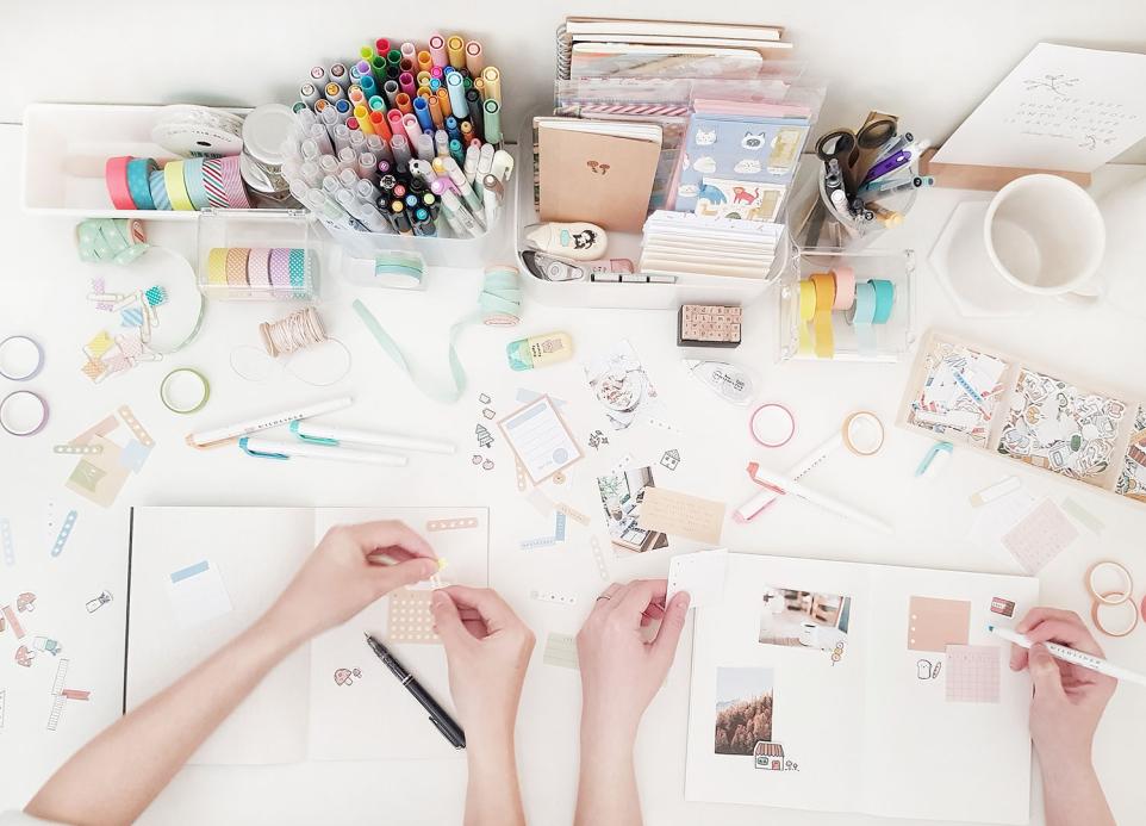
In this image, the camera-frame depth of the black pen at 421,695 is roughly 79.6 cm.
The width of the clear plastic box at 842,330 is 11.3 cm.
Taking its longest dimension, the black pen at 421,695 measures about 11.7 cm.
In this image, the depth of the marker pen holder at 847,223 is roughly 76.4 cm.
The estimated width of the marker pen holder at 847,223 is 9.6 cm.
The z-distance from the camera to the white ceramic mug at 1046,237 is 81.6 cm.
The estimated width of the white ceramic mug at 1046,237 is 9.5 cm.
